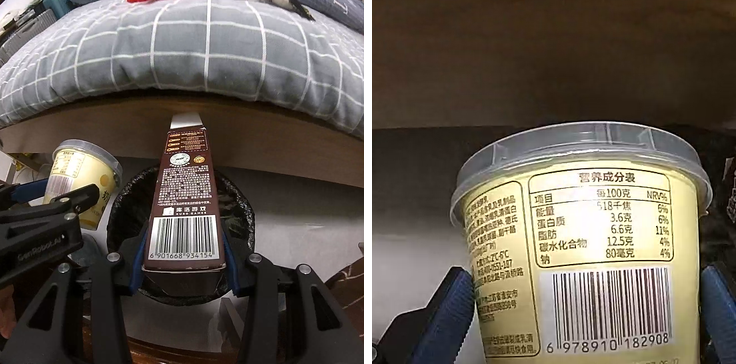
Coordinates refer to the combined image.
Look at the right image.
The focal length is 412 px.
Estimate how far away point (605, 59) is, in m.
0.229
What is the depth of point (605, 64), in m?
0.235
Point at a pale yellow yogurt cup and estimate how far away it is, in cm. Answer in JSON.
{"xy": [583, 257], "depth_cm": 9.7}
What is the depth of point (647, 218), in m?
0.102
